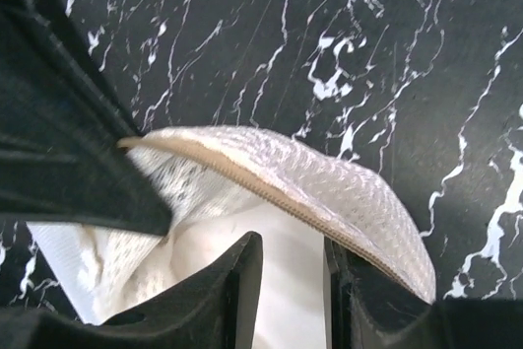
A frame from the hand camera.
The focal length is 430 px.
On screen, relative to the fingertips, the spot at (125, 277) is lower.
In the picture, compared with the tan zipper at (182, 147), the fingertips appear lower.
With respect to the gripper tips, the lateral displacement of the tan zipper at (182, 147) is 2.9 centimetres left.
